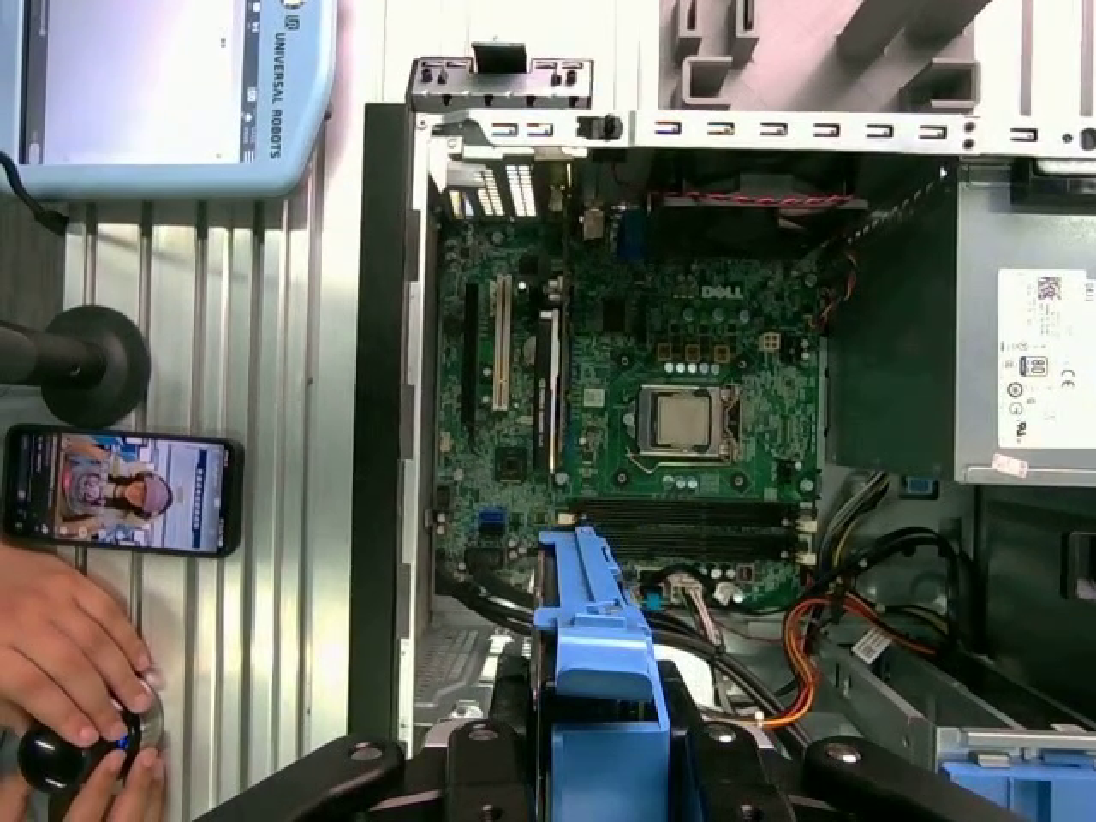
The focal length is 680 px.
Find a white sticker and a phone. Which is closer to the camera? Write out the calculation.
White sticker: pixel (1045, 303), depth ≈ 29.0 cm
Phone: pixel (96, 488), depth ≈ 45.2 cm
Comparison: 29.0 < 45.2
Answer: white sticker
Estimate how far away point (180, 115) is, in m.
0.431
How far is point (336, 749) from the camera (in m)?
0.103
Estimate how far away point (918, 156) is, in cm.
28.1
